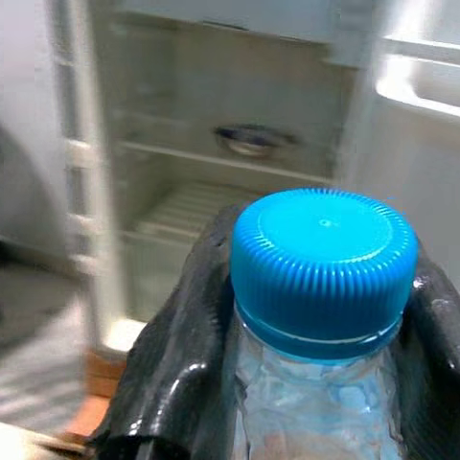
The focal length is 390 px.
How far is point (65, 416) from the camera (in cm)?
89.0
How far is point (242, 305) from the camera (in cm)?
6.4
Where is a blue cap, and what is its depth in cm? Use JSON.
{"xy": [323, 258], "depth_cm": 5.9}
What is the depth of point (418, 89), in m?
0.354
